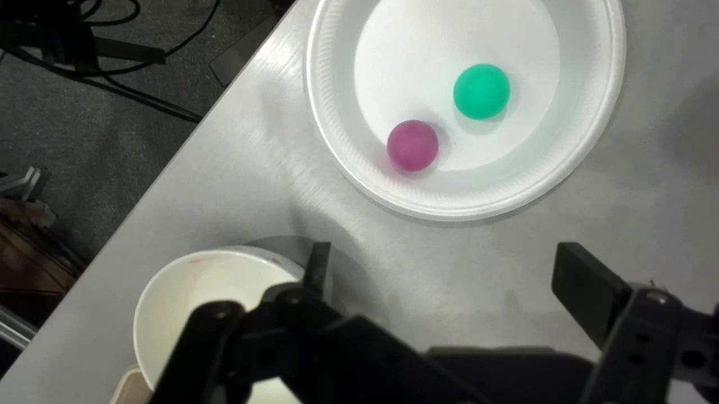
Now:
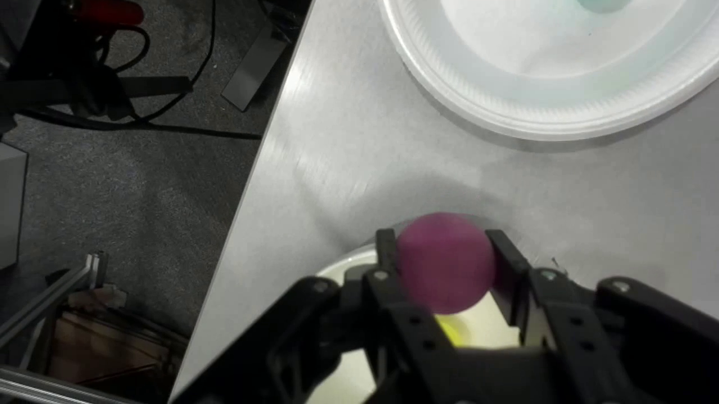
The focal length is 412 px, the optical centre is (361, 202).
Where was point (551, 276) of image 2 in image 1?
on the gripper
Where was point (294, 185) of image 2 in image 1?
[206, 176]
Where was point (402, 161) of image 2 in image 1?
[295, 187]
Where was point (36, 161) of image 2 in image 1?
[11, 60]
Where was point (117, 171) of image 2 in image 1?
[87, 98]
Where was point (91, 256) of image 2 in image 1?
[33, 169]
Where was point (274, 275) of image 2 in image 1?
[168, 244]
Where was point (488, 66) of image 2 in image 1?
[376, 139]
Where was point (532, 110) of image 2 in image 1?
[395, 183]
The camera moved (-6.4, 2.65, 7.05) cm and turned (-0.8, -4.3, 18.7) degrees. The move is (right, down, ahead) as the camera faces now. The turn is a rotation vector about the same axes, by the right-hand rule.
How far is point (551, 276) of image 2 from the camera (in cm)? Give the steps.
Same point in image 1: it moves with the camera, so can't triangulate
Depth by eye ≈ 12.6 cm
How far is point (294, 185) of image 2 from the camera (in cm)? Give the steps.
Same point in image 1: (206, 176)
Lens distortion: small
With the camera's turn undone = (206, 176) rotated by (0.8, 4.3, -18.7) degrees = (239, 216)
Shift in x = 239 − 294 = -55 px
Pixels from centre = 239 − 361 = -122 px
Depth = (focal length × move right − pixels from centre × move ahead) / shift = (412 × (-6.4) − (-122) × 7.05) / (-55) = (-2636.8 − (-860.1)) / (-55) = -1776.7 / (-55) = 32.3 cm
